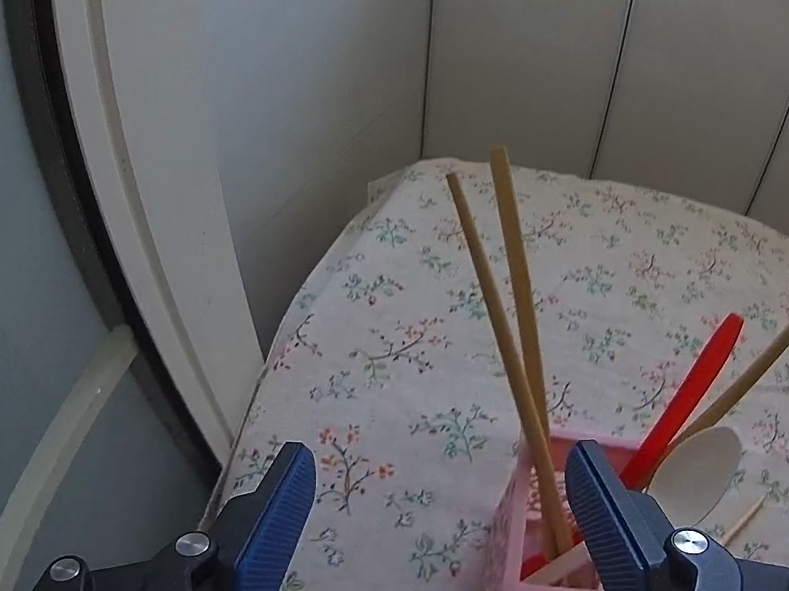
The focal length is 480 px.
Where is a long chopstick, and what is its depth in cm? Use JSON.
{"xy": [501, 172], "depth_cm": 16.9}
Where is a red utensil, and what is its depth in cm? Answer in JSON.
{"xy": [652, 451], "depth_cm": 19.0}
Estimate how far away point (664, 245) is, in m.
0.498
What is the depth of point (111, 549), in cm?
17.9
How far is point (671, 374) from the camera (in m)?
0.368
